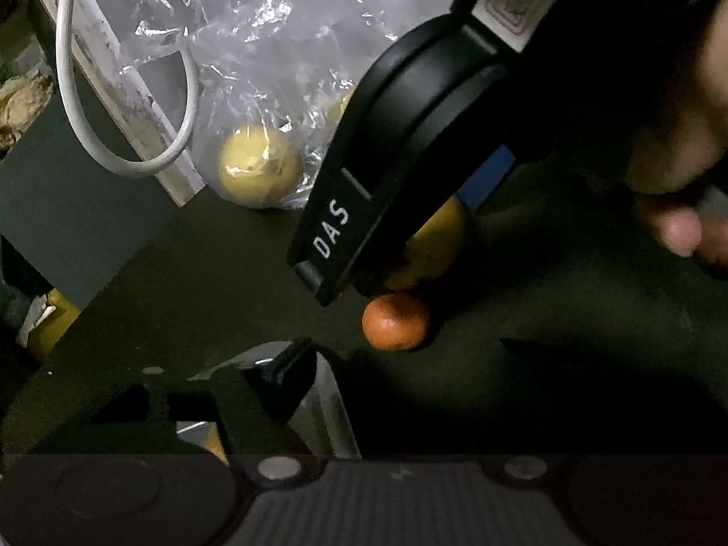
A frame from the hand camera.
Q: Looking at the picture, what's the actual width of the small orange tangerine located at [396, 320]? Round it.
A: 3 centimeters, roughly.
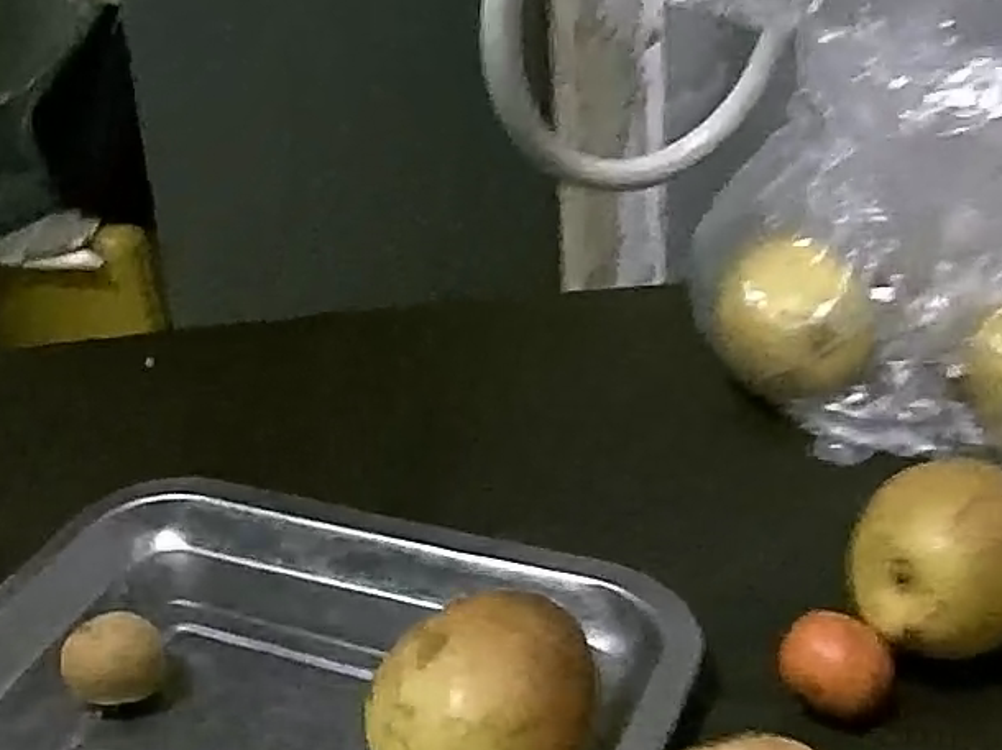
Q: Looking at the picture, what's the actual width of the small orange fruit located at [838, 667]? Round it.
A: 3 centimeters, roughly.
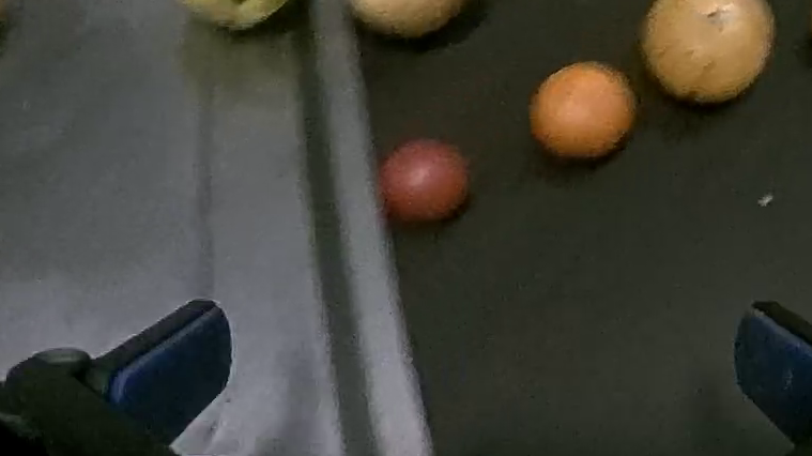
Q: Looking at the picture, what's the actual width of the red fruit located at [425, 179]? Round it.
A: 3 centimeters, roughly.
